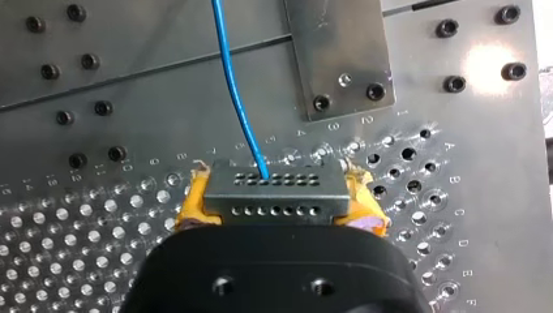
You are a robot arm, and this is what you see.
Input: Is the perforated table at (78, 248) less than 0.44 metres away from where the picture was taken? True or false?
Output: True
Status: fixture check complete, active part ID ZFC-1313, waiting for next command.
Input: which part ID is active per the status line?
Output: ZFC-1313
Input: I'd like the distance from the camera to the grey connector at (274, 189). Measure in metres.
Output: The depth is 0.113 metres.
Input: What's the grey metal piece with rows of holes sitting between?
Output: It's between the two yellow-orange gripper fingers.
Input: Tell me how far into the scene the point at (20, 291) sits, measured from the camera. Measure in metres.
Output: The camera is 0.305 metres from the point at (20, 291).
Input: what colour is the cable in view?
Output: Bright blue
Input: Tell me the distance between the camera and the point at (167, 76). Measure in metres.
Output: Around 0.250 metres.
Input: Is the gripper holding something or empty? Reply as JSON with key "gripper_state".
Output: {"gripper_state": "holding something"}
